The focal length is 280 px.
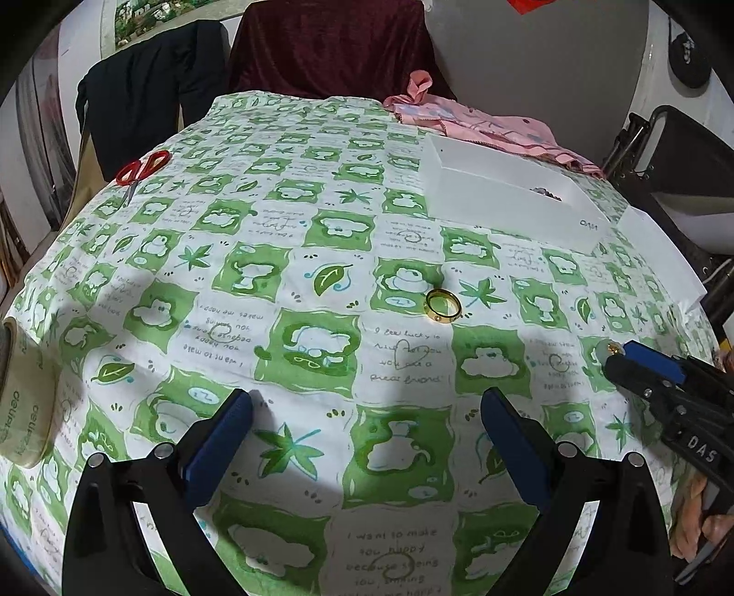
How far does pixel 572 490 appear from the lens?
0.151 ft

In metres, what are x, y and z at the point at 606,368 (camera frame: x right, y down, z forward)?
(0.157, 0.037, 0.134)

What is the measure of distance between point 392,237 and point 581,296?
0.16 m

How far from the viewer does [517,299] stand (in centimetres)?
16.6

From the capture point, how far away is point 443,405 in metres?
0.12

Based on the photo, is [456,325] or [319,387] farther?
[456,325]

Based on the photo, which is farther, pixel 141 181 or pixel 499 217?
pixel 141 181

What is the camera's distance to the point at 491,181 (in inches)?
7.22

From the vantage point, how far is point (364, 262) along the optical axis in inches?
6.70

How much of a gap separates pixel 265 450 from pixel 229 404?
24 millimetres

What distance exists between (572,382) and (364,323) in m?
0.13

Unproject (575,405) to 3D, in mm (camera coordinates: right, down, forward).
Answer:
(116, 52, 120)

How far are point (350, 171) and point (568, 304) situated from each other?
225 mm

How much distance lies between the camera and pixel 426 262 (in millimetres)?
177

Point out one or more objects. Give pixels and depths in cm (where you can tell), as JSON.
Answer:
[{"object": "tape roll", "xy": [23, 394]}, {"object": "gold ring", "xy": [442, 305]}, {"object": "pendant", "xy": [605, 351], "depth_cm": 14.7}]

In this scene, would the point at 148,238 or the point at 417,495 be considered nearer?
the point at 417,495

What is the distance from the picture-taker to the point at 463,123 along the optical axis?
378 mm

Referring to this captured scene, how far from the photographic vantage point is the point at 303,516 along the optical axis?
0.271ft
